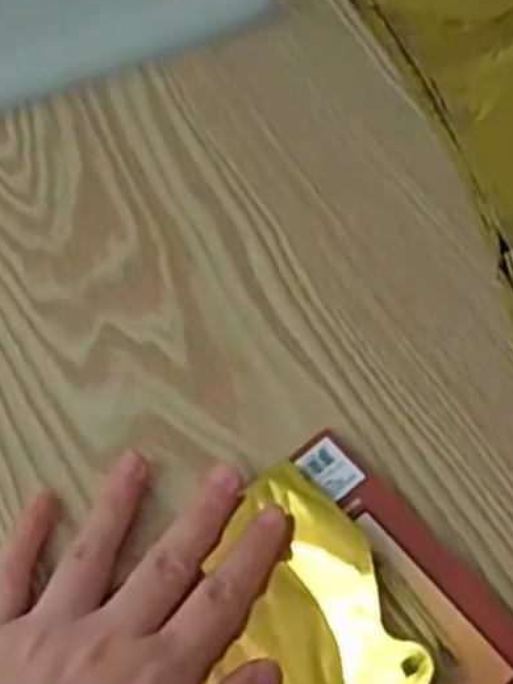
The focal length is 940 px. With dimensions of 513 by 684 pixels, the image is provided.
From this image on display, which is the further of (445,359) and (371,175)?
(371,175)

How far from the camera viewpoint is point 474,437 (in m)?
0.384

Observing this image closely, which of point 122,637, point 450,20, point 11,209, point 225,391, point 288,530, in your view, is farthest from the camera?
point 450,20

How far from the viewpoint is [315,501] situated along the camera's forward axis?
0.359 metres

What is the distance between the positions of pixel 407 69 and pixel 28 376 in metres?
0.258

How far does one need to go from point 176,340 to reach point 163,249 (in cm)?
5.0

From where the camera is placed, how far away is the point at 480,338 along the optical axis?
40.8 centimetres

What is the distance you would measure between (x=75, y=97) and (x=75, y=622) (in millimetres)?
274

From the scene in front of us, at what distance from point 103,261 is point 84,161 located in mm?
63

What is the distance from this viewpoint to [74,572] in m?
0.339

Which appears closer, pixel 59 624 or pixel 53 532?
pixel 59 624

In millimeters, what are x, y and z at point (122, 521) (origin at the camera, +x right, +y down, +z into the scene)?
(-49, 65, 353)

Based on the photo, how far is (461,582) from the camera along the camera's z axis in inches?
13.81

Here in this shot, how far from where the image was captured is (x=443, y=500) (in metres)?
0.369

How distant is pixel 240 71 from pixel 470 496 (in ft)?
0.840

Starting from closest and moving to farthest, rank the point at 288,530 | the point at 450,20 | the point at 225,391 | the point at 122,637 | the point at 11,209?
the point at 122,637
the point at 288,530
the point at 225,391
the point at 11,209
the point at 450,20

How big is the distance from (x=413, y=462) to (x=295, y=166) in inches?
6.39

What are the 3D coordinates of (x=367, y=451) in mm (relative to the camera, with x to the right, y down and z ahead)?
(44, 43, 378)

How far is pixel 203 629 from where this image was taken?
1.058 ft

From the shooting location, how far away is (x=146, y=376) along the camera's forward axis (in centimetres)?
39.4

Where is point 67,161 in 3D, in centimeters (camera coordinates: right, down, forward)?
(-9.3, -8.9, 45.9)

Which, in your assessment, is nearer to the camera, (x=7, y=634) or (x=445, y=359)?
(x=7, y=634)

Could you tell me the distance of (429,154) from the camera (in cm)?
46.4
